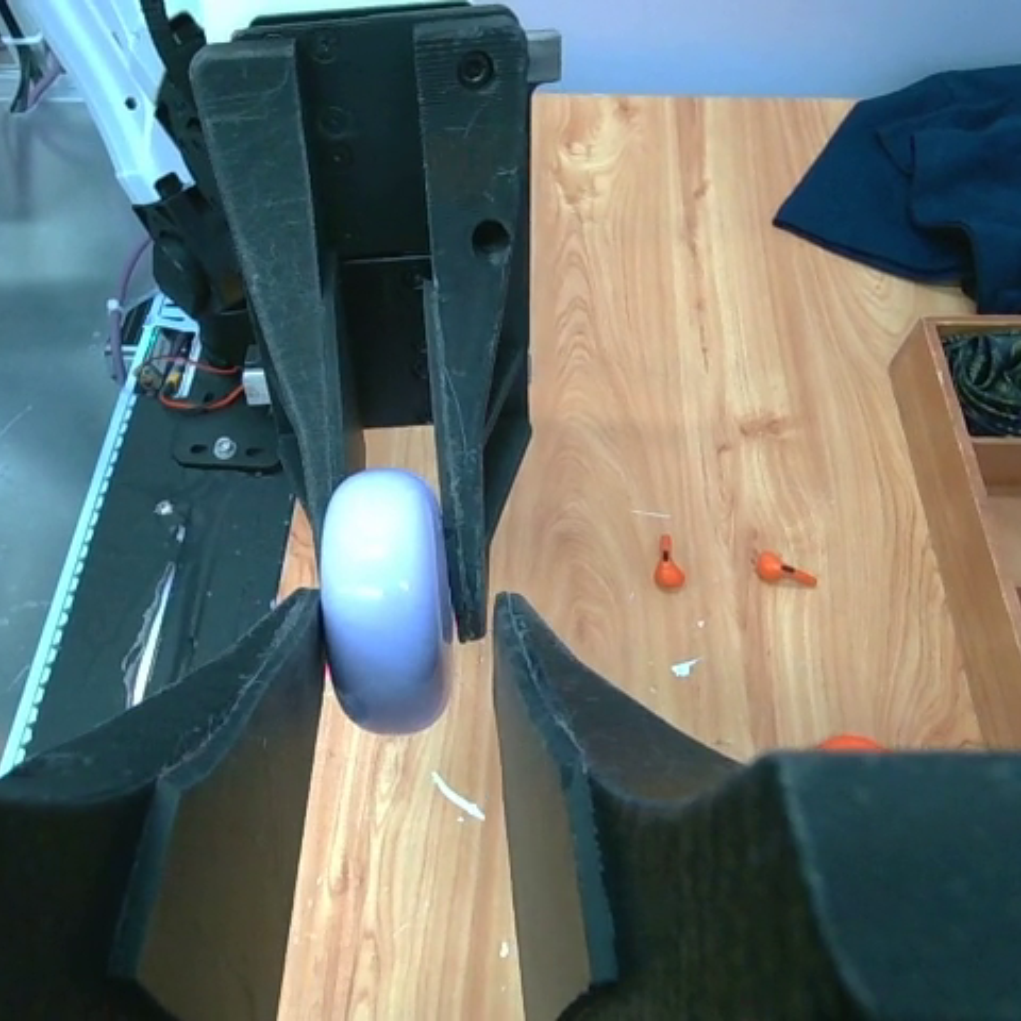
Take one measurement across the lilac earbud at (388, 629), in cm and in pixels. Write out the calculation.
Actual span ≈ 4.7 cm
Opposite edges: (371, 470), (400, 732)
Apparent span = sqrt((400 - 371)^2 + (732 - 470)^2) = 264 px
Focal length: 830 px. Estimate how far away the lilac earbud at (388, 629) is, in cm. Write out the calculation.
Depth = focal length * actual span / apparent span = 830 * 4.7 / 264 = 14.8 cm
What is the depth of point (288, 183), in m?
0.17
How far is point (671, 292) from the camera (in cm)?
56.6
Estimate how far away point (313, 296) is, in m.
0.17
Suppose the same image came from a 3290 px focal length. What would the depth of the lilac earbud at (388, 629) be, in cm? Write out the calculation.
Depth = focal length * actual span / apparent span = 3290 * 4.7 / 264 = 58.6 cm
